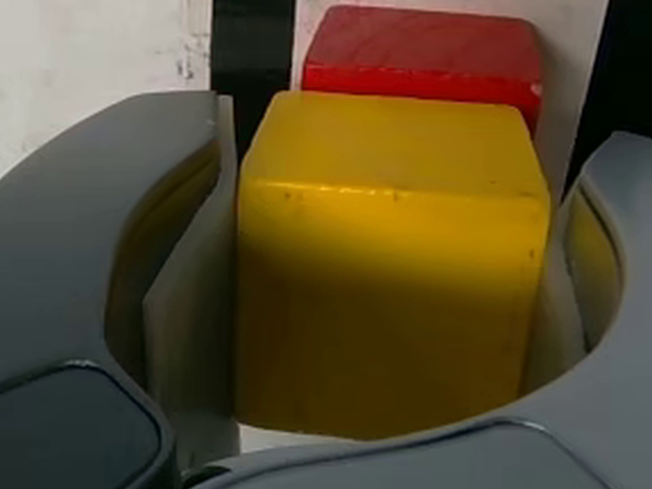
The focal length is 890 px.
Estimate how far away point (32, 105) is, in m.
0.212
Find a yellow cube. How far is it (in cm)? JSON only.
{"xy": [390, 213], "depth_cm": 10.5}
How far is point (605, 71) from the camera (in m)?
0.178
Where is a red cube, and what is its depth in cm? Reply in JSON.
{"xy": [372, 53], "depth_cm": 15.5}
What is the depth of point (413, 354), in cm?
11.0
